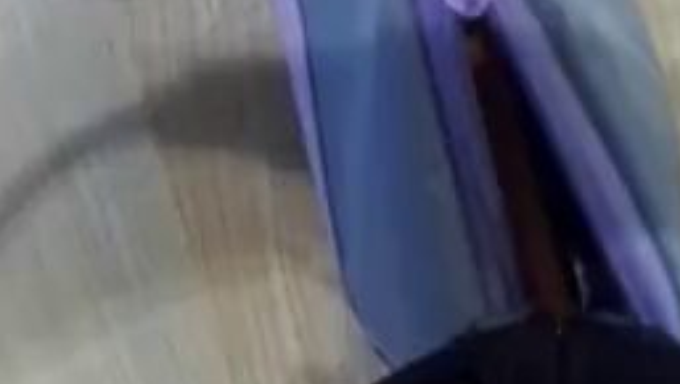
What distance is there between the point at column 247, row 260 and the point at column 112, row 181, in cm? 4.0 cm
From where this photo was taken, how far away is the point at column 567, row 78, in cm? 18.6 cm
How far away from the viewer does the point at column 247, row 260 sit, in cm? 27.9 cm
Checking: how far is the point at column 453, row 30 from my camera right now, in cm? 20.1 cm
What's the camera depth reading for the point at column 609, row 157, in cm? 19.4 cm
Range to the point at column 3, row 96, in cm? 27.5 cm
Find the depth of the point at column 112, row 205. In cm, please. 27.8 cm
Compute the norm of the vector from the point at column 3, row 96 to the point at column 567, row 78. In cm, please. 15.5 cm
